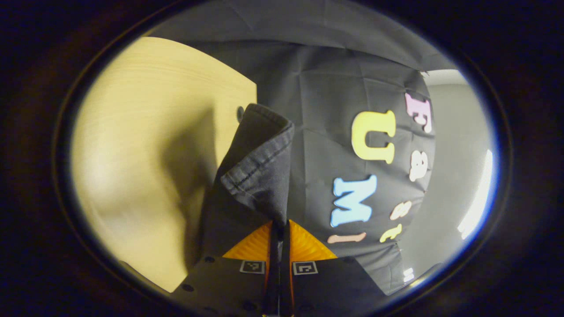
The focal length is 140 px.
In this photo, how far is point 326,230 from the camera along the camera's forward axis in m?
1.005

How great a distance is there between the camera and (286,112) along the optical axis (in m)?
0.856

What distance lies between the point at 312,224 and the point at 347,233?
37.6cm

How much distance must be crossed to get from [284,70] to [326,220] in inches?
51.88

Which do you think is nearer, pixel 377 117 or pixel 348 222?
pixel 377 117

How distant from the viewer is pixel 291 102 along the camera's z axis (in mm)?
842

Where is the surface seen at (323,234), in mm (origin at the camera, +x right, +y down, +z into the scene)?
(362, 710, 1017)

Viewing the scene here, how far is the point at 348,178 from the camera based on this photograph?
35.43 inches

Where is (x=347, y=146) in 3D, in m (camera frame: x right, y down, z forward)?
(0.443, -0.111, 0.854)

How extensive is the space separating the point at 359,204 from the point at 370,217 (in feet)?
0.707

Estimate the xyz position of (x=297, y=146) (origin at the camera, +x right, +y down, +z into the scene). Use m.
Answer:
(0.108, -0.104, 0.892)

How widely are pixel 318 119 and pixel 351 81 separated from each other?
42.5cm

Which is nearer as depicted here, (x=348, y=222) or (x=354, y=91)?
(x=354, y=91)

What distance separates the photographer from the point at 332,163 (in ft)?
2.918

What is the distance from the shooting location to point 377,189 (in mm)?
893

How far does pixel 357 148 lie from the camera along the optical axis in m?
0.847

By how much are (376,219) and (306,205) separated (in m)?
0.693

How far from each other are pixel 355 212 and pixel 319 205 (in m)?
0.328

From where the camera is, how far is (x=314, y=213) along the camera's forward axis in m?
0.981

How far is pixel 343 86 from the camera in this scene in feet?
2.530

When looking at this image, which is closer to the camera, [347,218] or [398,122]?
[398,122]
